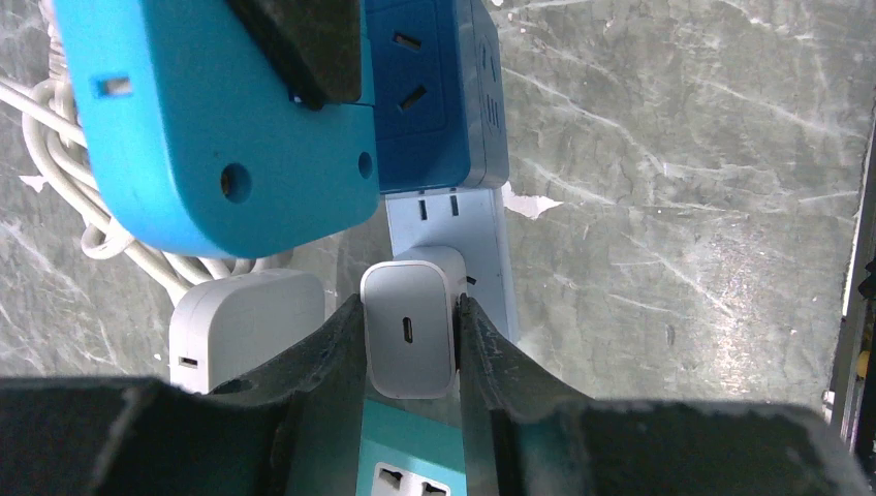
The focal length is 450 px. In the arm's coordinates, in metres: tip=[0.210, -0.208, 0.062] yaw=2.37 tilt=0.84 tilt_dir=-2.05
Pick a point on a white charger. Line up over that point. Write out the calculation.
White charger: pixel (411, 288)
Where the gripper would land: (418, 303)
Gap right in the picture ≈ 0.004 m
Gap up in the picture ≈ 0.008 m
Picture right, in the arm's axes = (cos(yaw), sin(yaw)) = (cos(2.37), sin(2.37)) = (-0.717, 0.697)
Picture up, in the arm's axes = (-sin(yaw), cos(yaw)) = (-0.697, -0.717)
Move = gap right × picture right + gap up × picture up = 0.004 × (-0.717, 0.697) + 0.008 × (-0.697, -0.717) = (-0.008, -0.003) m
Target = tip + move = (0.210, -0.208) + (-0.008, -0.003) = (0.202, -0.211) m
Distance to move = √((-0.008)² + (-0.003)²) = 0.009 m
Lined up already (within 0.02 m)? 0.009 < 0.02, so yes
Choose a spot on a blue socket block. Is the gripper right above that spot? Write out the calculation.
Blue socket block: pixel (236, 175)
Where the gripper would land: (418, 303)
Gap right in the picture ≈ 0.000 m
Gap up in the picture ≈ 0.035 m
Picture right, in the arm's axes = (cos(yaw), sin(yaw)) = (cos(2.37), sin(2.37)) = (-0.717, 0.697)
Picture up, in the arm's axes = (-sin(yaw), cos(yaw)) = (-0.697, -0.717)
Move = gap right × picture right + gap up × picture up = 0.000 × (-0.717, 0.697) + 0.035 × (-0.697, -0.717) = (-0.024, -0.025) m
Target = tip + move = (0.210, -0.208) + (-0.024, -0.025) = (0.186, -0.233) m
Distance to move = √((-0.024)² + (-0.025)²) = 0.035 m
Lined up (within 0.02 m)? 0.035 ≥ 0.02, so no
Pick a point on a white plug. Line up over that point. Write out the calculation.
White plug: pixel (245, 315)
Where the gripper would land: (418, 303)
Gap right in the picture ≈ -0.056 m
Gap up in the picture ≈ -0.006 m
Picture right, in the arm's axes = (cos(yaw), sin(yaw)) = (cos(2.37), sin(2.37)) = (-0.717, 0.697)
Picture up, in the arm's axes = (-sin(yaw), cos(yaw)) = (-0.697, -0.717)
Move = gap right × picture right + gap up × picture up = -0.056 × (-0.717, 0.697) + (-0.006) × (-0.697, -0.717) = (0.044, -0.035) m
Target = tip + move = (0.210, -0.208) + (0.044, -0.035) = (0.254, -0.243) m
Distance to move = √(0.044² + (-0.035)²) = 0.056 m
Lined up already (within 0.02 m)? 0.056 ≥ 0.02, so no
